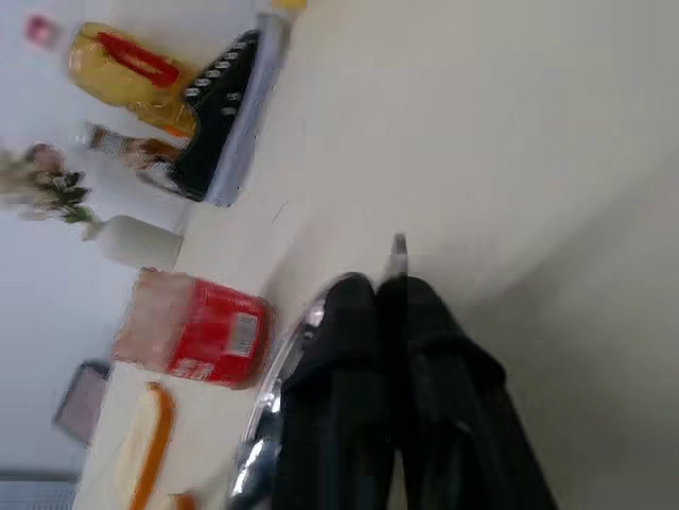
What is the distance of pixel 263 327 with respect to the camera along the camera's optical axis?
0.258 m

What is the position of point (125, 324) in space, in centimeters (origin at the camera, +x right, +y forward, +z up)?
(-11.8, 23.3, -3.9)

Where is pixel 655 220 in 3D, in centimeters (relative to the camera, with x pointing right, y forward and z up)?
(7.5, 9.6, 0.8)

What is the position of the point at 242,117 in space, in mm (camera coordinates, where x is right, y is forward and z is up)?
(-112, 499, 167)

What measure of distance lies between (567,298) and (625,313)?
1.4 centimetres

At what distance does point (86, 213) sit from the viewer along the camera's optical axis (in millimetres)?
656

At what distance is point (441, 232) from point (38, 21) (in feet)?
2.275

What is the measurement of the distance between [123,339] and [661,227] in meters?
0.244

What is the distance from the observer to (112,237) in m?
0.652

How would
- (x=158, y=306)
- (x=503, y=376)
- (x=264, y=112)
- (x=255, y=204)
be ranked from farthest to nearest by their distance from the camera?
(x=264, y=112)
(x=255, y=204)
(x=158, y=306)
(x=503, y=376)

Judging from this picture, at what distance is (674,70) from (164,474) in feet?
1.349

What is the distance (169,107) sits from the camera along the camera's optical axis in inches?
22.60

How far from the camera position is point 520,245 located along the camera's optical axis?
0.125m

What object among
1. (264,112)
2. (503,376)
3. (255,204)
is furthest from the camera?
(264,112)

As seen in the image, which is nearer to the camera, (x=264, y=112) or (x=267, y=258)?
(x=267, y=258)

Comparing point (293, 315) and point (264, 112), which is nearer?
point (293, 315)

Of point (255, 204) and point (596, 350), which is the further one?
point (255, 204)

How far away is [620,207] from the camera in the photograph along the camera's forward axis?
4.08 inches

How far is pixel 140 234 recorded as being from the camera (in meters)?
0.668

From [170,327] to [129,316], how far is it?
25mm

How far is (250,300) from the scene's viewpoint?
264 millimetres

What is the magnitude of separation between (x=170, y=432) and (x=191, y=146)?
0.998 ft

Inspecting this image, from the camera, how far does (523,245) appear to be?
4.86 inches
